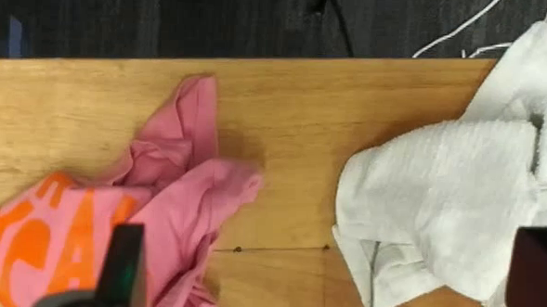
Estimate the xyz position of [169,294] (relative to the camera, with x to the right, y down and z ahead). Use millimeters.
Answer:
(-70, 95, 453)

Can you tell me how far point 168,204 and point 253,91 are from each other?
0.114 m

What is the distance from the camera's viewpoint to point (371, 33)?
146.8 cm

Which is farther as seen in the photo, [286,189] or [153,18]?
[153,18]

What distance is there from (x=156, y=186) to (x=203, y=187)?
40 millimetres

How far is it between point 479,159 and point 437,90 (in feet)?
0.230

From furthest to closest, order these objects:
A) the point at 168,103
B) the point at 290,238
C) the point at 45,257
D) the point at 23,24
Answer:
the point at 23,24
the point at 290,238
the point at 168,103
the point at 45,257

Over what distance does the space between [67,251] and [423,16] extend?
1186mm

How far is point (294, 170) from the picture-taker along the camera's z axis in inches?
20.39

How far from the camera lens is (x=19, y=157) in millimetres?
477

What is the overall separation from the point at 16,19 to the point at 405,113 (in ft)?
3.331

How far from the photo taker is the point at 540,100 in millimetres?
528

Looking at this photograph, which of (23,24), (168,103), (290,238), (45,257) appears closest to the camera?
(45,257)

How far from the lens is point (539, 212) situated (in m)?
0.488

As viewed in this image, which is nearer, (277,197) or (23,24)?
(277,197)

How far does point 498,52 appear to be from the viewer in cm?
152.9

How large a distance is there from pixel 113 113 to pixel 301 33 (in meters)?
0.989

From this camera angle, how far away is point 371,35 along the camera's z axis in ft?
4.818

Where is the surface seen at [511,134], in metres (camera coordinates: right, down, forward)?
(0.161, -0.013, 0.485)

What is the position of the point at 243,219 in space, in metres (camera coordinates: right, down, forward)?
(-0.023, 0.050, 0.515)

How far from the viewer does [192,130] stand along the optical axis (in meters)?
0.481

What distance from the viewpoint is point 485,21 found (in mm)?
1517

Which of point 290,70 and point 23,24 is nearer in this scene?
point 290,70
